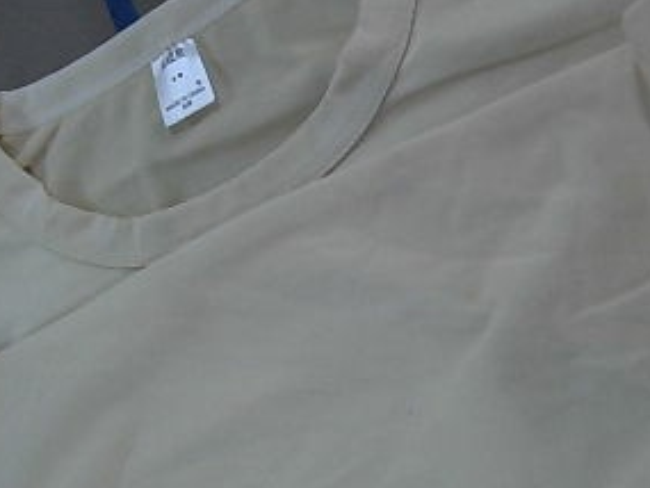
Query: Find the distance between the spot at 340,320 and the camera.
A) 33 cm B) 53 cm C) 21 cm D) 13 cm
Result: A) 33 cm
Query: How far away does the spot at 65,108 sit from the point where this was shot?
A) 84 cm B) 38 cm
Result: B) 38 cm
Query: Length of the straight line joining the spot at 165,7 and the spot at 23,128?
A) 15 cm B) 7 cm
Result: B) 7 cm
